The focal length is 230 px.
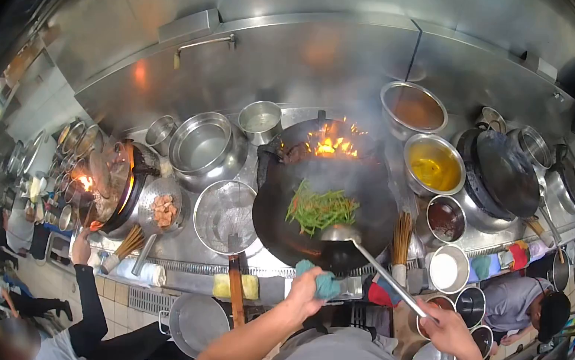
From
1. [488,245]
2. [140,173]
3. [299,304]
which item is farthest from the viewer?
[140,173]

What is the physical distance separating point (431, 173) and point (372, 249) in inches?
15.80

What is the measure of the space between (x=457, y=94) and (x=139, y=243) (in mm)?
1857

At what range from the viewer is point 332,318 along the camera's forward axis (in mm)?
1194

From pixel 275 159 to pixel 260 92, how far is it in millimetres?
497

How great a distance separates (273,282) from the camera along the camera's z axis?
71.5 centimetres

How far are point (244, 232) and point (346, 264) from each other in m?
0.394

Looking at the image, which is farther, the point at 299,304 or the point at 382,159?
the point at 382,159

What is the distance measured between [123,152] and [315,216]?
0.990 metres

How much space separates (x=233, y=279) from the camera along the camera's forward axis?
686 mm

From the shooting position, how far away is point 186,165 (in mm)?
1024

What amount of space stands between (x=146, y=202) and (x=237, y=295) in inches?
24.84

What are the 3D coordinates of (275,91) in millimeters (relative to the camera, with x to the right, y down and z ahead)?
(-71, -467, 1144)

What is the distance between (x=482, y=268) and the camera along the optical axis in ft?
1.848

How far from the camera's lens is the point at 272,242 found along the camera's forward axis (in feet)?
2.016

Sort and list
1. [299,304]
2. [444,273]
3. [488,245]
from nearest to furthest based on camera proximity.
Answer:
1. [299,304]
2. [444,273]
3. [488,245]

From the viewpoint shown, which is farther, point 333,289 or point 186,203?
point 186,203

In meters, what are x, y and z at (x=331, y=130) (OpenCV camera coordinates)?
(0.160, -0.180, 0.813)

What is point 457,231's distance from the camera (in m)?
0.627

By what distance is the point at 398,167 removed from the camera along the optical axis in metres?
0.923

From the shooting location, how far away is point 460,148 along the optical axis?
0.794 metres

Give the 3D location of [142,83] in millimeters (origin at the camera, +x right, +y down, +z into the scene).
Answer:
(-1119, -738, 1370)

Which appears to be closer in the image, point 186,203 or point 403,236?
point 403,236
